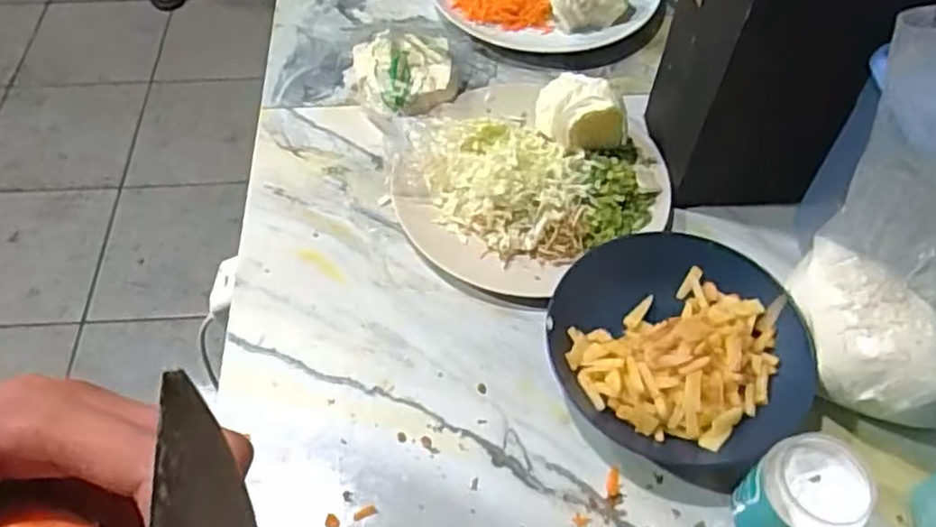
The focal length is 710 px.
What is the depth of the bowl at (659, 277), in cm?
55.8
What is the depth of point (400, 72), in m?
0.701
